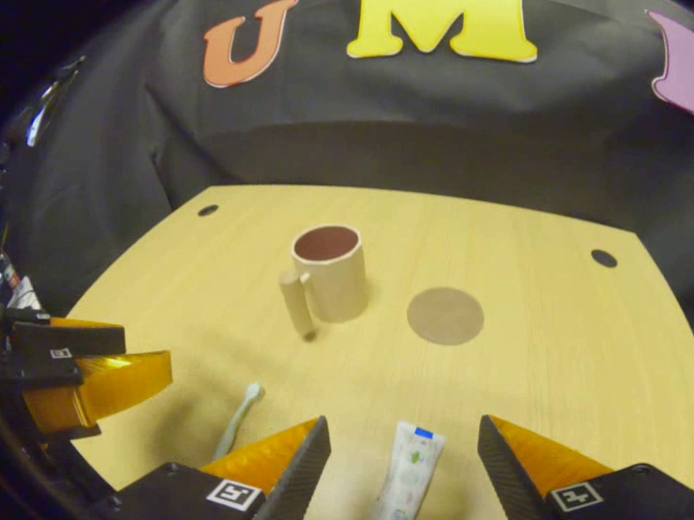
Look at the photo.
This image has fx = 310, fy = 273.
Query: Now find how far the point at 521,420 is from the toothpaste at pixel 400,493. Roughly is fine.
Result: Around 14 centimetres, point to point.
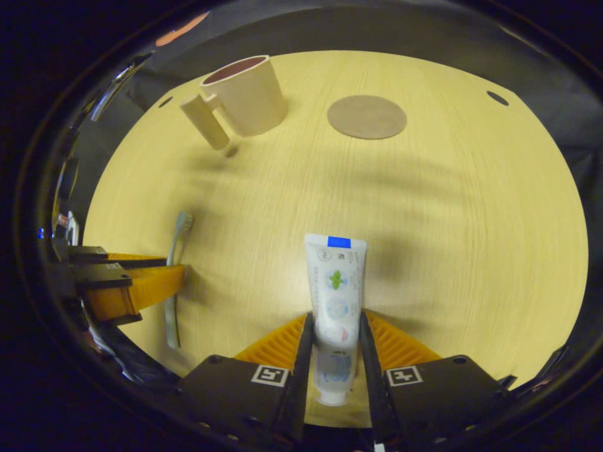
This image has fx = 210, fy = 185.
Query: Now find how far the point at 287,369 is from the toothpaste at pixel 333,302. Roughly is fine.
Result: Around 6 centimetres, point to point.
